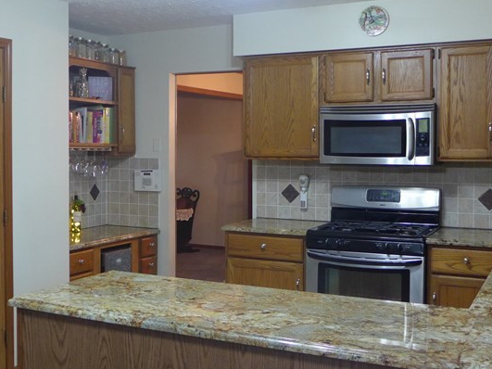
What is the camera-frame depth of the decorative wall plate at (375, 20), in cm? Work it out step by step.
Edges: (374, 4), (374, 37)
Physical size across the view ≈ 21.4 cm
Size in pixels = 37 − 4 = 33 px
Focal length ≈ 660 px
Distance = focal length × physical size ÷ size in pixels = 660 × 21.4 ÷ 33 = 428.0 cm
